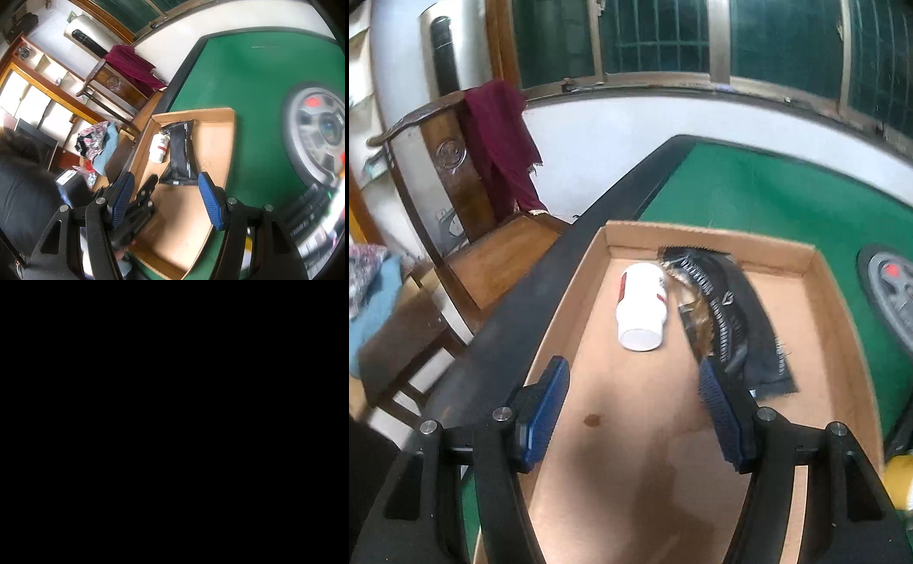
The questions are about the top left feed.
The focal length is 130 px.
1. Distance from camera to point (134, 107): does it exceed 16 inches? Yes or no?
yes
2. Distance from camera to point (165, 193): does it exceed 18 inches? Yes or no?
no
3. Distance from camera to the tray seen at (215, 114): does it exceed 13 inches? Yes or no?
no
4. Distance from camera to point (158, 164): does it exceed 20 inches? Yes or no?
no
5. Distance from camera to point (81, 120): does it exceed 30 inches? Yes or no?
yes
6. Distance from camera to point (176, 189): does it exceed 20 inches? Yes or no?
no
